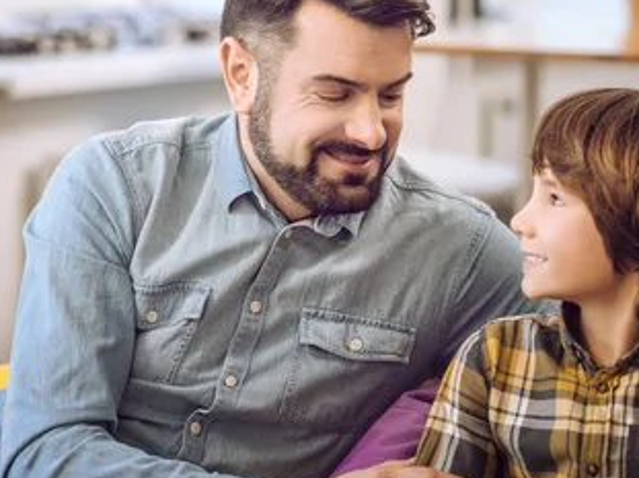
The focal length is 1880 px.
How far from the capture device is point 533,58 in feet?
14.7

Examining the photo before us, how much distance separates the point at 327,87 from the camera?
199cm

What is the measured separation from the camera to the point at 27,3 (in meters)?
4.62

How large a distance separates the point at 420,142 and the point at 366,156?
149 inches

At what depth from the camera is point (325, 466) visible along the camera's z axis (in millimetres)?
2118

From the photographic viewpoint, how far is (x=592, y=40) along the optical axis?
14.8ft

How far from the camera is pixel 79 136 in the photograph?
460cm

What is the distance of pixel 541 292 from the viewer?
73.6 inches

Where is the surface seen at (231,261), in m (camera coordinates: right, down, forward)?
(-0.10, 0.03, 2.09)

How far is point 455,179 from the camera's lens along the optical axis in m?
4.44

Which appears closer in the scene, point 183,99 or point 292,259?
point 292,259

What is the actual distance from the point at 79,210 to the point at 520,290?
0.52m

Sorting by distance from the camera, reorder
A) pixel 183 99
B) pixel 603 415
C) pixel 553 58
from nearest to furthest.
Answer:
1. pixel 603 415
2. pixel 553 58
3. pixel 183 99

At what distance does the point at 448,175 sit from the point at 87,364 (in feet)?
8.44

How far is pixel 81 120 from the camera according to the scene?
4.59m

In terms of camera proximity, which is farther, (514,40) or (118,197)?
(514,40)

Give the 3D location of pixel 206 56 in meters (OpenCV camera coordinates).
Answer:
(-0.29, -0.47, 4.81)

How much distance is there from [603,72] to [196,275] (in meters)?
5.11

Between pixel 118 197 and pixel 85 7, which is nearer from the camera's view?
pixel 118 197

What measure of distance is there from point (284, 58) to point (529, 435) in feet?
1.59

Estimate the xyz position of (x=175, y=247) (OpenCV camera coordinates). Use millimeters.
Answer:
(-159, 9, 2073)

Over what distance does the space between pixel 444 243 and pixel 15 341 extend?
19.5 inches

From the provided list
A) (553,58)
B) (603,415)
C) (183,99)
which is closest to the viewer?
(603,415)
